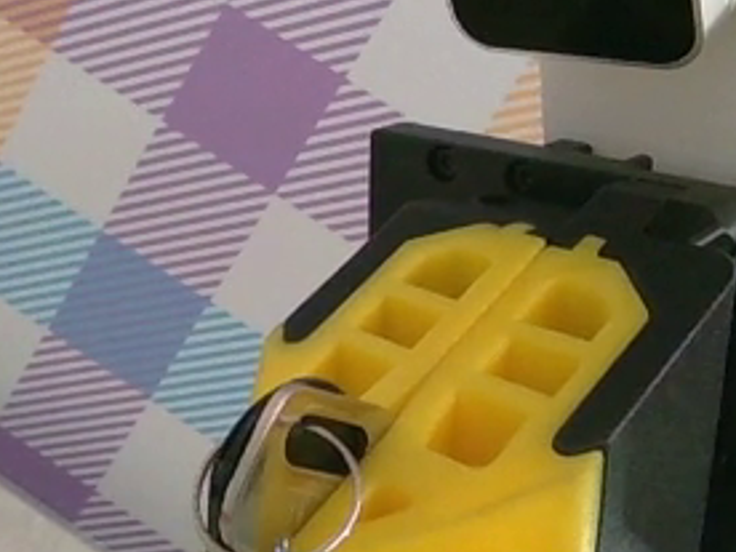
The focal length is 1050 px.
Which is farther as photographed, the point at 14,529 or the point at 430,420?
the point at 14,529

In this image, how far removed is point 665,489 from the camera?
0.134m

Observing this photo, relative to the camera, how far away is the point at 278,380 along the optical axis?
0.138 m

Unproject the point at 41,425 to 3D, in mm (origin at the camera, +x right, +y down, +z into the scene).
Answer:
(-236, 108, 744)

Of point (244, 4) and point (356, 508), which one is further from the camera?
point (244, 4)

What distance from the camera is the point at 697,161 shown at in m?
0.173

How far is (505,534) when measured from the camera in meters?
0.116

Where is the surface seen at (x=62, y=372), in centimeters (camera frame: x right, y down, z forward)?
(-21.6, 6.8, 72.9)

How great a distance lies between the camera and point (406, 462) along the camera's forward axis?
12.3 cm

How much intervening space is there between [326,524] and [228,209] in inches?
22.43

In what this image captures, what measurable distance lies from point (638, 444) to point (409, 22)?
1.740 ft

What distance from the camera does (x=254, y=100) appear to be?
0.654 meters

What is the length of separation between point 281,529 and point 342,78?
1.784ft

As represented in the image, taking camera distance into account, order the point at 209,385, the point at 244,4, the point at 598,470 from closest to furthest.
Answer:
the point at 598,470, the point at 244,4, the point at 209,385

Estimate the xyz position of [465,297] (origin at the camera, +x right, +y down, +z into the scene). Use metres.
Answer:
(0.013, 0.003, 0.144)

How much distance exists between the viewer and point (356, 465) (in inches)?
4.85

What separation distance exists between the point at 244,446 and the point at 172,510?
25.56 inches

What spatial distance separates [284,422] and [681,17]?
0.076 metres

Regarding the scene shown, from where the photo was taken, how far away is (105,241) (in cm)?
69.6

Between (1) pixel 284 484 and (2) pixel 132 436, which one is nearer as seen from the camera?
(1) pixel 284 484

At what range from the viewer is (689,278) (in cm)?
13.8

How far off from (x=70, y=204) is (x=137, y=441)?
0.175 meters

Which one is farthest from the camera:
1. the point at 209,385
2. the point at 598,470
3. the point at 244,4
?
the point at 209,385
